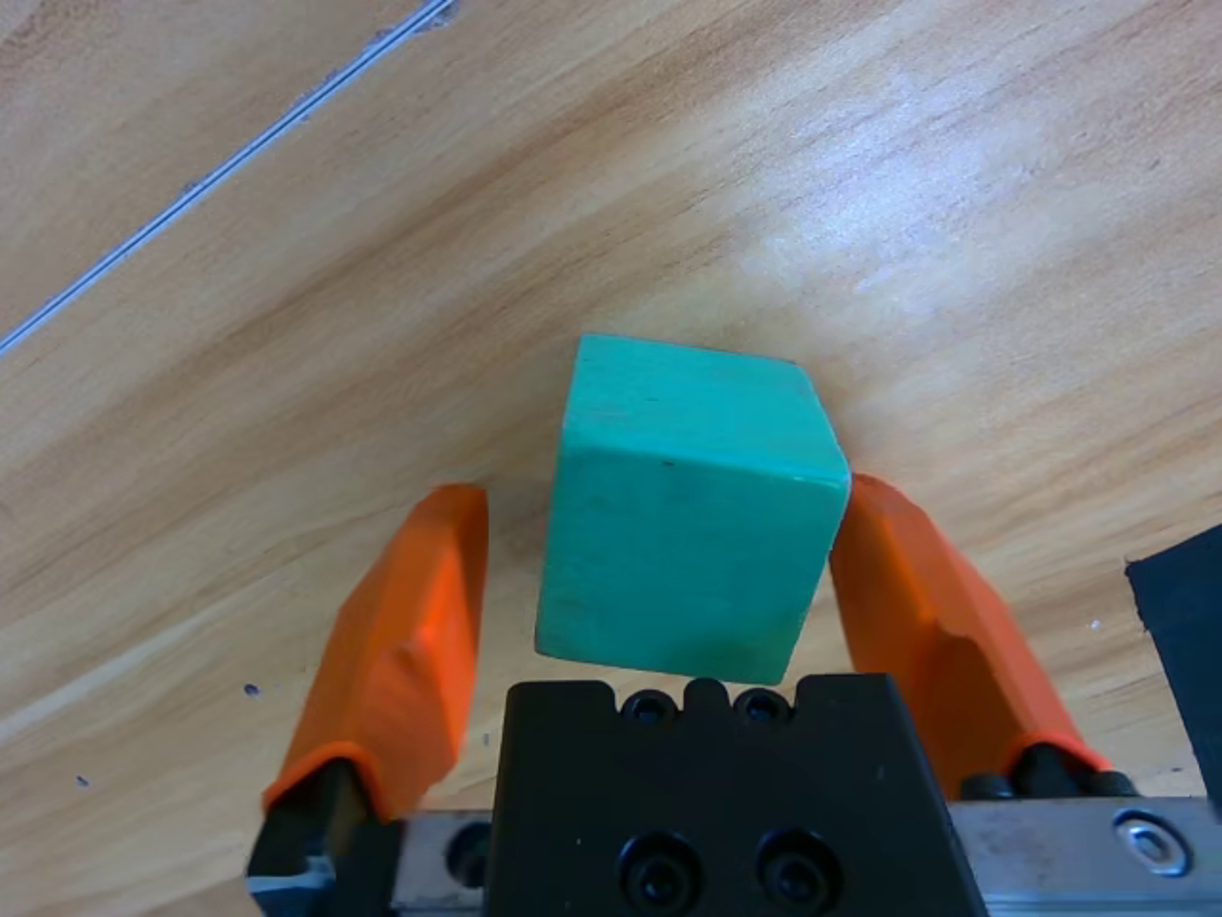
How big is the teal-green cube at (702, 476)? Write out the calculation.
Real span ≈ 5.4 cm
Endpoints: (674, 674), (720, 352)
Span in pixels = √((720 − 674)² + (674 − 352)²) = 325 px
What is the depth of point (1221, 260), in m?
0.123
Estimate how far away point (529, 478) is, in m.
0.149
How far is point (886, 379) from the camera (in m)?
0.136
